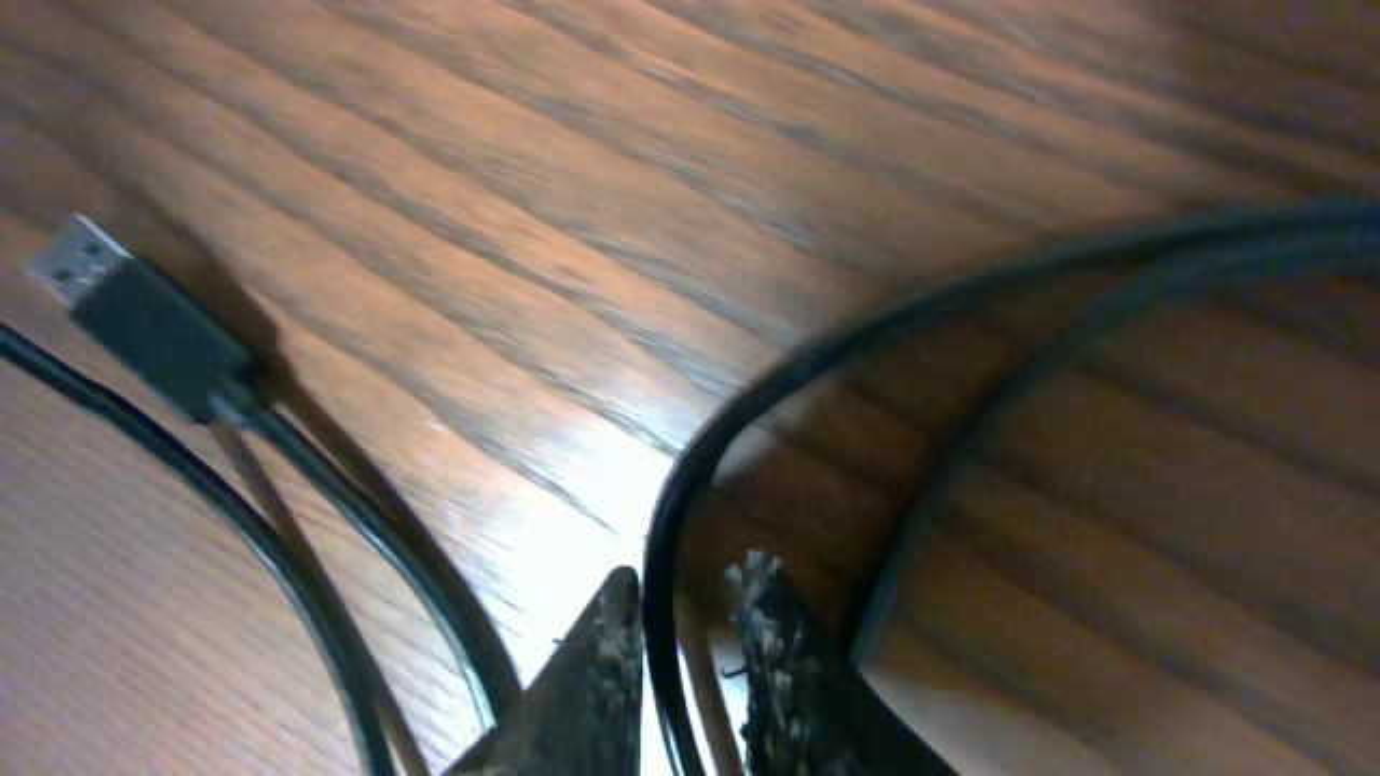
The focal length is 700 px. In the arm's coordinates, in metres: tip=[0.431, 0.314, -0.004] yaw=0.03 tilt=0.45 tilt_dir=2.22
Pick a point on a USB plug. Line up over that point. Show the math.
USB plug: at (136, 311)
Going straight down, the gripper lands at: (690, 629)
Offset right in the image: about -0.090 m
Offset up in the image: about 0.045 m
Image right, in the arm's axes = (cos(yaw), sin(yaw)) = (cos(0.03), sin(0.03)) = (1.000, 0.030)
Image up, in the arm's axes = (-sin(yaw), cos(yaw)) = (-0.030, 1.000)
Move = offset right * image right + offset up * image up = -0.090 * (1.000, 0.030) + 0.045 * (-0.030, 1.000) = (-0.091, 0.042) m
Goal = tip + move = (0.431, 0.314) + (-0.091, 0.042) = (0.340, 0.356) m
Length of the move = sqrt((-0.091)^2 + 0.042^2) = 0.100 m
Lined up before moving (within 0.02 m)? 0.100 >= 0.02, so no
